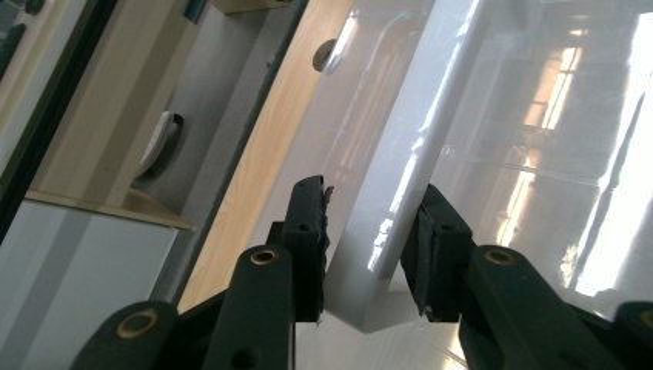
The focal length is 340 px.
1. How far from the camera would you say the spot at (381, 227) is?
9.0 cm
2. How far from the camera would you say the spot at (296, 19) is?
153.2 cm
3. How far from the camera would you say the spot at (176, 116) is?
184.7 cm
